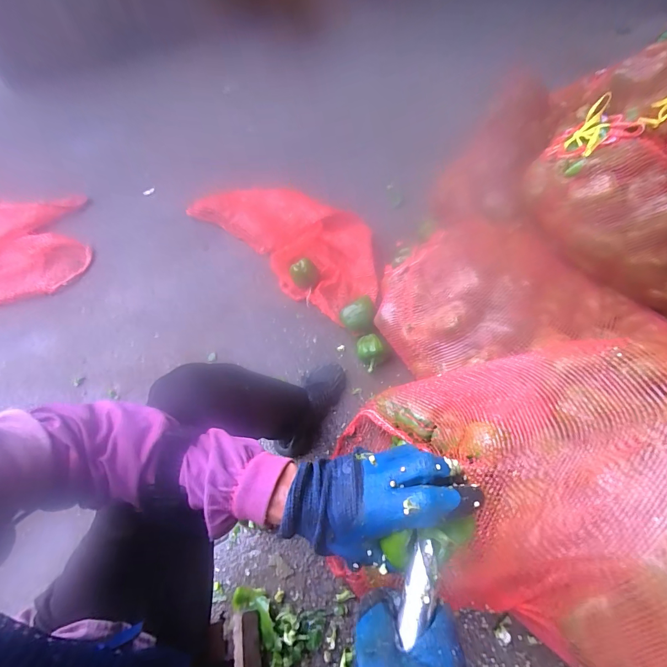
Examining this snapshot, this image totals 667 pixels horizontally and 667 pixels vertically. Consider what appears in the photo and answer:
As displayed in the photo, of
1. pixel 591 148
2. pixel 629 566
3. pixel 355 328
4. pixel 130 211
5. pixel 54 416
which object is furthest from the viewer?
pixel 130 211

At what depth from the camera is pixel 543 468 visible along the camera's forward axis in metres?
0.468

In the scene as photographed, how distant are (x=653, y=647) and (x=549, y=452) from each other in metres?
0.195

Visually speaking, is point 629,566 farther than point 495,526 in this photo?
No

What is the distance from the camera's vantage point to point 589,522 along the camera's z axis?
0.405 meters

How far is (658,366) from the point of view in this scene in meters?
0.447

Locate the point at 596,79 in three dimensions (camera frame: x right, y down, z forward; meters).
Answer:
(0.617, -0.596, 0.844)

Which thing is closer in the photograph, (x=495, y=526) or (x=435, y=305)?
(x=495, y=526)

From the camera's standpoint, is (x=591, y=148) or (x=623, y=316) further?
(x=623, y=316)

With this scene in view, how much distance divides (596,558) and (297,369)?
0.666 meters

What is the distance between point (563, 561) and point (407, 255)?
0.661 m

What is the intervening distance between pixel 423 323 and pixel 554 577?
1.508 ft

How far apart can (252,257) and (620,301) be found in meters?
0.980

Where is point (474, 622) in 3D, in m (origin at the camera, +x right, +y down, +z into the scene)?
(0.237, 0.484, 0.603)

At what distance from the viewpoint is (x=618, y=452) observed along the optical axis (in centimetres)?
41.5

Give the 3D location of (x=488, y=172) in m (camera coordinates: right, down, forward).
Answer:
(0.489, -0.506, 1.132)

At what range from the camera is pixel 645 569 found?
0.353 m

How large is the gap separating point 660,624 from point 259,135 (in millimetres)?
1378

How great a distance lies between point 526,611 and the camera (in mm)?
433

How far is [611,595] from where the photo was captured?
0.367m

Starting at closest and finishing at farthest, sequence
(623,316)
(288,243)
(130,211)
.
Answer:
1. (623,316)
2. (288,243)
3. (130,211)

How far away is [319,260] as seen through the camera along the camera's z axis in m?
1.142

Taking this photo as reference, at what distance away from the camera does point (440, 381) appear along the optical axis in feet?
2.247
